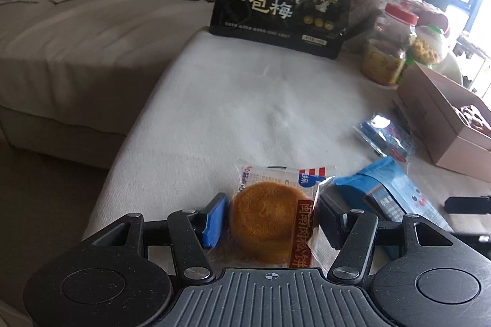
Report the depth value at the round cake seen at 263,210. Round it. Around 13 centimetres
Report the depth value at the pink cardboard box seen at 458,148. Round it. Around 25 centimetres
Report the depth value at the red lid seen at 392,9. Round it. Around 36 centimetres
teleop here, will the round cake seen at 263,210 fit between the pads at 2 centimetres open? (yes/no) No
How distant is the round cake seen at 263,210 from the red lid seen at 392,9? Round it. Around 41 centimetres
